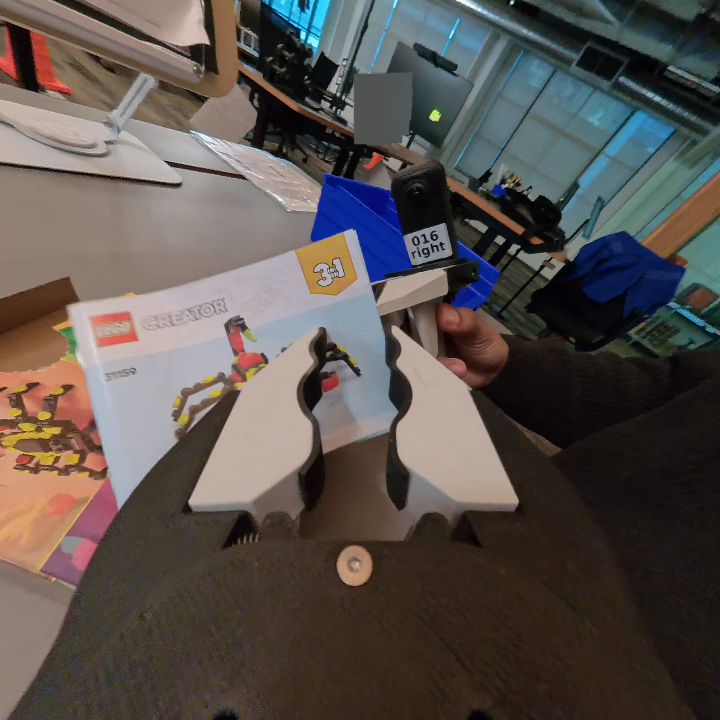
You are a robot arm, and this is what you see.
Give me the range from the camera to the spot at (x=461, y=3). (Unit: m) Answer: Approximately 4.61 m.
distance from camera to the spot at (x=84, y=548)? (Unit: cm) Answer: Approximately 11 cm.
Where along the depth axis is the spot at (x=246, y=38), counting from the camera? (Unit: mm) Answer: Approximately 3529 mm.
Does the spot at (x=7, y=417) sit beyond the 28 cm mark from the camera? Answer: No.
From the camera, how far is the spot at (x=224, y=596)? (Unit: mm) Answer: Approximately 46 mm.
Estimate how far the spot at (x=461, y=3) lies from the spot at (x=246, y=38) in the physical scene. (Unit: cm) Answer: Approximately 350 cm.
